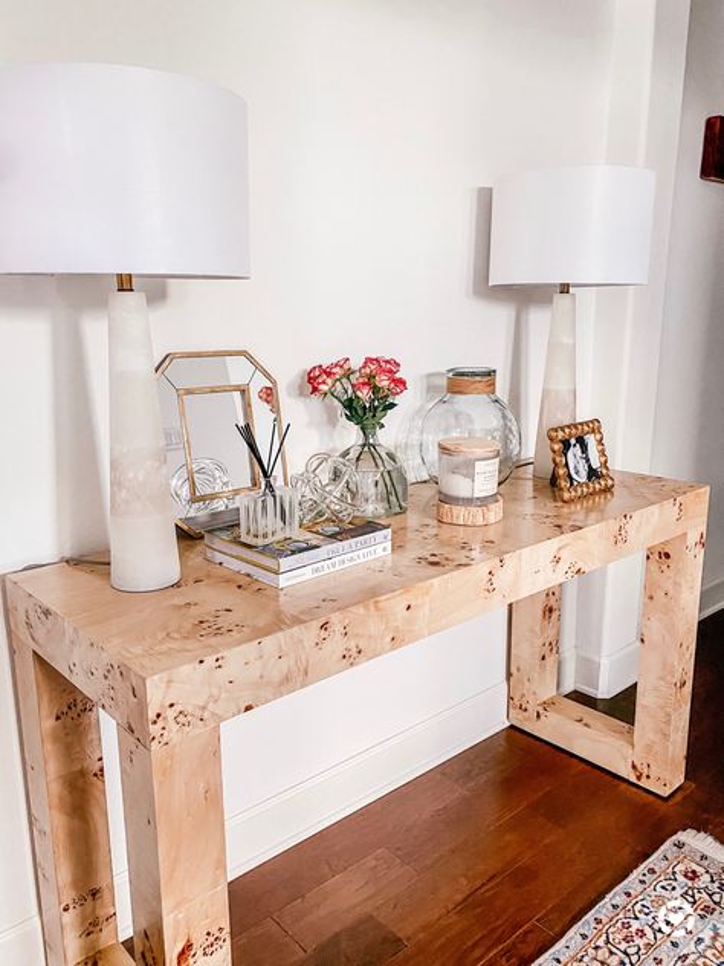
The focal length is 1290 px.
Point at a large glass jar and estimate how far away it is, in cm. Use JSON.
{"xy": [471, 419], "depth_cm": 288.9}
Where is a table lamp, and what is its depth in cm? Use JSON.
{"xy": [567, 257], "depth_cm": 283.4}
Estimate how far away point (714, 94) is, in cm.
374.6
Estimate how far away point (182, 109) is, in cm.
207.5
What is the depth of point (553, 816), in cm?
303.6
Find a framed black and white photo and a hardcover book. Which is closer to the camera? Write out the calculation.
Framed black and white photo: pixel (579, 460), depth ≈ 290.8 cm
Hardcover book: pixel (301, 544), depth ≈ 240.5 cm
Depths: 240.5 < 290.8
Closer to the camera: hardcover book
